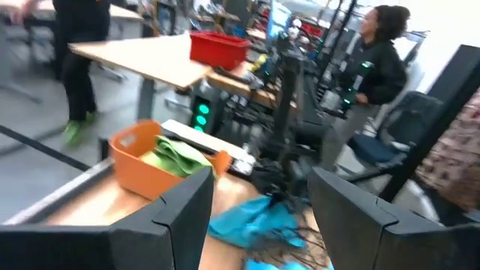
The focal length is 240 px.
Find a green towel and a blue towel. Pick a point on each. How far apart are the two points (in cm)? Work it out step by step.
Green towel: at (174, 157), depth: about 53.8 cm
Blue towel: at (249, 220), depth: about 56.3 cm
Offset across the image: about 22.4 cm
Depth offset = 56.3 - 53.8 = 2.5 cm
Distance = sqrt(offset across the image^2 + depth offset^2) = sqrt(22.4^2 + 2.5^2) = 22.5 cm
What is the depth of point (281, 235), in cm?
51.4
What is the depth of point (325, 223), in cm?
8.9
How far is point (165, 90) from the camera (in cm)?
355.1
